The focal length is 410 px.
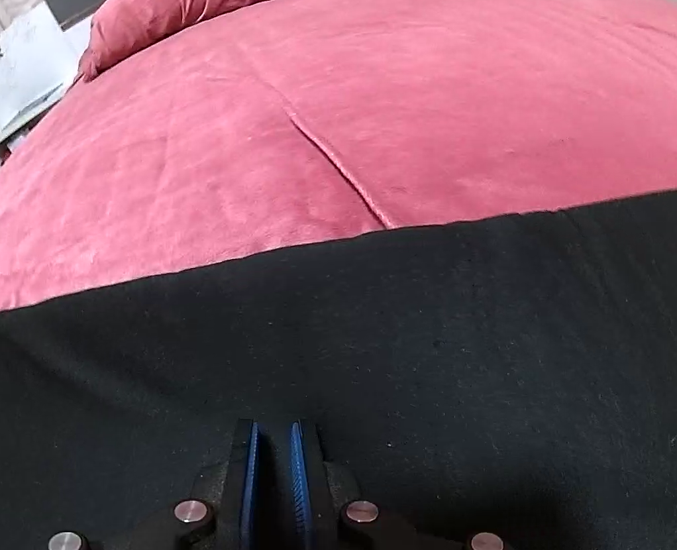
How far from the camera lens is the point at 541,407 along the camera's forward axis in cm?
9.9

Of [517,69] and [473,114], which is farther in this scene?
[517,69]

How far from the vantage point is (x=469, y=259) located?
13.3cm

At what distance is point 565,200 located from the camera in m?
0.17

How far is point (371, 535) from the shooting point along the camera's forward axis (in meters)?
0.07

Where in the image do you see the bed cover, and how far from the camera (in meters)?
(341,113), 0.258 meters

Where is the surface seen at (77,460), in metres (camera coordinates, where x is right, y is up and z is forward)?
(-0.092, -0.065, 0.113)

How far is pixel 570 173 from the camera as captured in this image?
0.599 feet

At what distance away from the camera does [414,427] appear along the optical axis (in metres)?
0.10

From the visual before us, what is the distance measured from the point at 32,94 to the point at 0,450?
2.05 metres

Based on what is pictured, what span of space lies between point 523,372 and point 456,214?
0.09 meters

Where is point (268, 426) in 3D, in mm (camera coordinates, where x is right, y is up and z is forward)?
(-20, -44, 112)

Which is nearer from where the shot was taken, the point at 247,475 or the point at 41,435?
the point at 247,475

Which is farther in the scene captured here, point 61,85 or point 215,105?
point 61,85

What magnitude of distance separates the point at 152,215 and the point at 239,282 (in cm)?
11.2

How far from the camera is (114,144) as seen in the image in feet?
1.16

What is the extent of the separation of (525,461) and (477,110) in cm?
21.1

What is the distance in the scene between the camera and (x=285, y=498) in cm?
9.6
